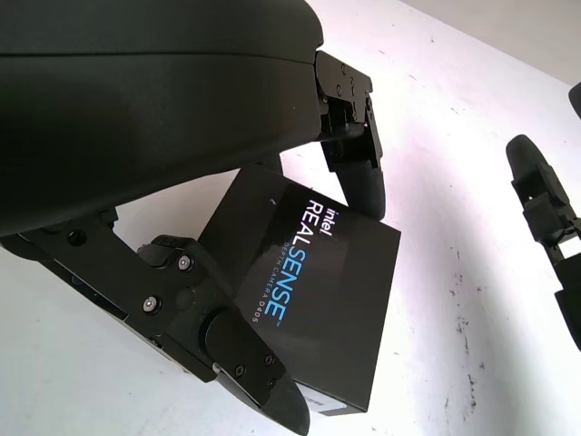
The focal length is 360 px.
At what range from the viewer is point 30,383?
0.167 m

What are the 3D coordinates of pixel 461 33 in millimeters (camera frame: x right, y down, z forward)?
(225, -238, 461)

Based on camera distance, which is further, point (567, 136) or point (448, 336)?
point (567, 136)

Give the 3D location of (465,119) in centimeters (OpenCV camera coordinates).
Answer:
(19.0, -10.3, 38.3)

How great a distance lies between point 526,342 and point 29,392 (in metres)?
0.320

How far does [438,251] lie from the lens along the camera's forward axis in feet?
0.935

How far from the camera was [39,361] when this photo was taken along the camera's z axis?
17.2 cm

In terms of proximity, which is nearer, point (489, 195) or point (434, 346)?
point (434, 346)

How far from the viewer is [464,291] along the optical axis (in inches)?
10.78

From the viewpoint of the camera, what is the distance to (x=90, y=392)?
17.2cm

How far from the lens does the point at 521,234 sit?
326 mm

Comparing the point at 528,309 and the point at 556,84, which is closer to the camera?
the point at 528,309

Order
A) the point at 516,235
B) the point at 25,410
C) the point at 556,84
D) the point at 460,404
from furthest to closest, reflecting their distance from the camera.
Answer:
the point at 556,84 > the point at 516,235 > the point at 460,404 > the point at 25,410

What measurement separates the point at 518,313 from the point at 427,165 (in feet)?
0.475

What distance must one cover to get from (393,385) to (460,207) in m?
0.175

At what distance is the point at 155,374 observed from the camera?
0.186 meters

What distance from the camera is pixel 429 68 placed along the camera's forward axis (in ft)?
1.305

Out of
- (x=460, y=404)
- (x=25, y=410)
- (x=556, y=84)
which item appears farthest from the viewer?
(x=556, y=84)

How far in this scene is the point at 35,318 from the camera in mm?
180

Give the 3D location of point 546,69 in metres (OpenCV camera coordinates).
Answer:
(0.370, -0.209, 0.507)

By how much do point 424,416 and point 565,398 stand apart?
0.401 feet

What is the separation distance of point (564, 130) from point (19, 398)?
0.575 meters

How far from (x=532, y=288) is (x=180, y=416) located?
0.945ft
